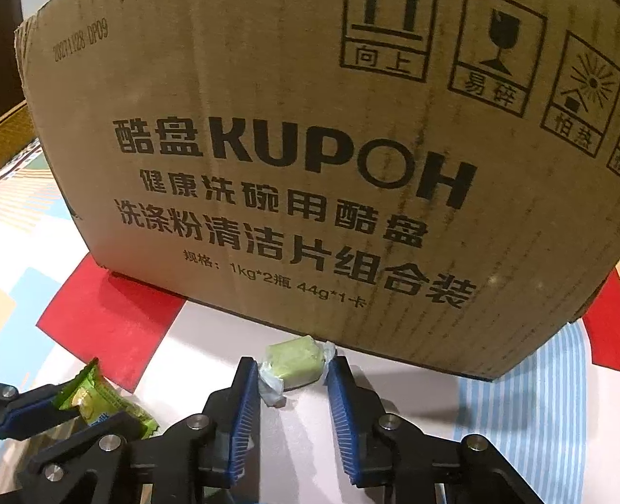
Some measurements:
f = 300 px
Are the camera and the point at (416, 270) separated by more than 0.21 metres? Reply YES or NO. Answer: NO
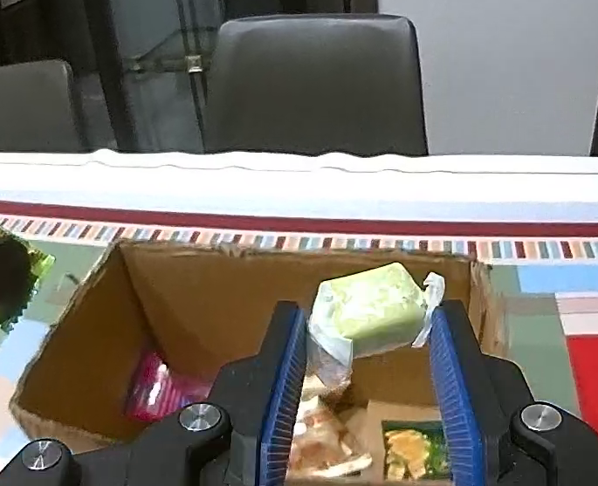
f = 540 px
Are the camera and the point at (77, 14) separated by more than 3.2 metres? Reply YES or NO. Answer: NO
